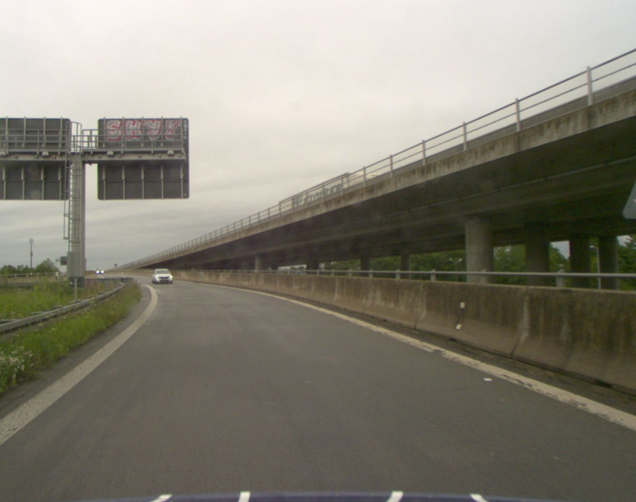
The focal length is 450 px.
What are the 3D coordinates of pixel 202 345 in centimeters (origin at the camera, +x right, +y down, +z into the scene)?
(-248, 197, 905)

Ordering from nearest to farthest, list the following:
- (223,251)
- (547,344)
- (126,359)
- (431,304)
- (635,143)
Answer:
(547,344) < (126,359) < (431,304) < (635,143) < (223,251)

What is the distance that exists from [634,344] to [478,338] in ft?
9.14

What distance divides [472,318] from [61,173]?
70.2ft

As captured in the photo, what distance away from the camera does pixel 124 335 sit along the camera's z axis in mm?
10634

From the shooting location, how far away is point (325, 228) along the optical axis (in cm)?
3484

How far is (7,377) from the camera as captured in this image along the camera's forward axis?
5253mm

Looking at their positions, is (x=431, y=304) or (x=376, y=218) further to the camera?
(x=376, y=218)

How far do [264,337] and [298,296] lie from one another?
9621 mm

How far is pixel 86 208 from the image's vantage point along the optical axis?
21.2 meters

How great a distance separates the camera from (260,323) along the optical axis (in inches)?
487

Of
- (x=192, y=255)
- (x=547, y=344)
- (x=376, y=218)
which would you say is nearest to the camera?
(x=547, y=344)

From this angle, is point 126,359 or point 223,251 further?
point 223,251

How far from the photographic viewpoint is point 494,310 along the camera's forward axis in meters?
7.32

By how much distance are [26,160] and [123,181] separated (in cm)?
479

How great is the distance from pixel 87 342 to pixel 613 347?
8.95m

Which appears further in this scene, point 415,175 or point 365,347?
point 415,175

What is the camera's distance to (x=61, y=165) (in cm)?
2115

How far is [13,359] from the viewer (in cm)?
596

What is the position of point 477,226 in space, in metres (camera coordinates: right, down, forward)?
(7.24, -1.11, 22.95)

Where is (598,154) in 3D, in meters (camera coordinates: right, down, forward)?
(8.69, -3.02, 16.18)

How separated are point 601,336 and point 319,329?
7.20 metres

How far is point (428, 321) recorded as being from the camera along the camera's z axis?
30.6 feet
